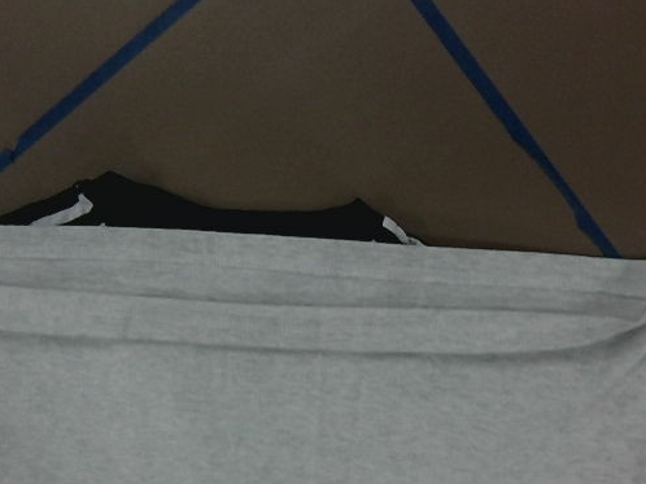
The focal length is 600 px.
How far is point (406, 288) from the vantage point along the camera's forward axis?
0.37 meters

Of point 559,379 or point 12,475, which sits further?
point 12,475

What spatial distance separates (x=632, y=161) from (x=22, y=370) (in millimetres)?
408

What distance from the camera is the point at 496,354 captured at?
0.37m

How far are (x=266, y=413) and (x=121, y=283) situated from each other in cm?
12.6

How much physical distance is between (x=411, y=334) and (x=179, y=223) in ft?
0.54

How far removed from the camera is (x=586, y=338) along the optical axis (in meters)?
0.37

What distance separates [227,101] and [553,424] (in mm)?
285

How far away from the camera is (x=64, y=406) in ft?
1.29

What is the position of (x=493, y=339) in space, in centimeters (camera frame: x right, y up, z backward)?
(10.5, -6.0, -37.2)

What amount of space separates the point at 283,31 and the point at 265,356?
204 millimetres

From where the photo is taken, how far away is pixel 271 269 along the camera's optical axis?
378 millimetres

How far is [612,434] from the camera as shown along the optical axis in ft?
1.21

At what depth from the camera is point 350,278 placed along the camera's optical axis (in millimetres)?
376

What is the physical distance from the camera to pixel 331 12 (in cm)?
37.0

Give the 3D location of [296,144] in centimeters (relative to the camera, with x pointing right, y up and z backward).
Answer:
(-1.7, 6.1, -37.6)

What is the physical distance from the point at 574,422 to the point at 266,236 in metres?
0.22

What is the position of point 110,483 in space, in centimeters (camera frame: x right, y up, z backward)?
(-14.1, -16.1, -39.2)

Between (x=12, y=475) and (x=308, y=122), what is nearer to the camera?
(x=308, y=122)

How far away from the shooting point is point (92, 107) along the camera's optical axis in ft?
1.26
